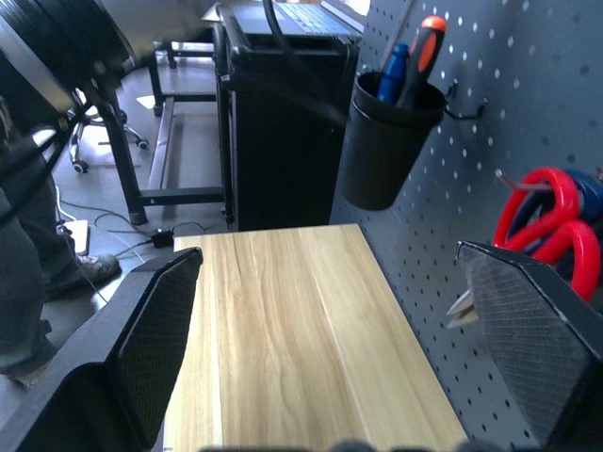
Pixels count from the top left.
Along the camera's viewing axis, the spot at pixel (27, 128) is 20.8 centimetres out.
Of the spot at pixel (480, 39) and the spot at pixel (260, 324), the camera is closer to the spot at pixel (480, 39).
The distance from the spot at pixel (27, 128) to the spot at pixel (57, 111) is 1.8 centimetres.
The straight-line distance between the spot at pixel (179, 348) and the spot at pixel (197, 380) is 31.9 centimetres.
